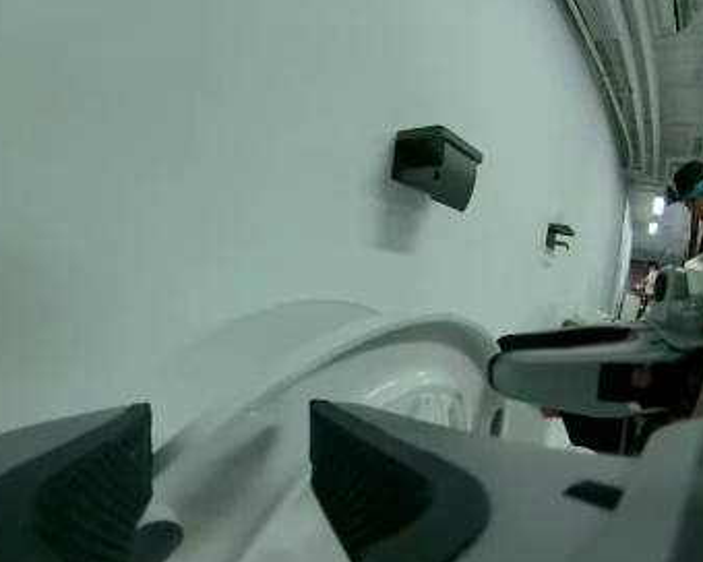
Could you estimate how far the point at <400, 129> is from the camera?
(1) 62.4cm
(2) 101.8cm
1
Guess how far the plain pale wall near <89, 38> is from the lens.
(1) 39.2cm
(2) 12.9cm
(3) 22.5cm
3
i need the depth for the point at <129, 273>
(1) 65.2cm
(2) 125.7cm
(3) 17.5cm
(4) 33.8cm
4
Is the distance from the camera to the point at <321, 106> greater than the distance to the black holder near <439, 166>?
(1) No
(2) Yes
1
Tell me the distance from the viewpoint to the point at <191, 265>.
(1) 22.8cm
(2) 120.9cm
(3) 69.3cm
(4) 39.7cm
4
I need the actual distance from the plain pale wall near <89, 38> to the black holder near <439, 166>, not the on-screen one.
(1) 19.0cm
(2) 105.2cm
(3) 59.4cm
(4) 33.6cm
3
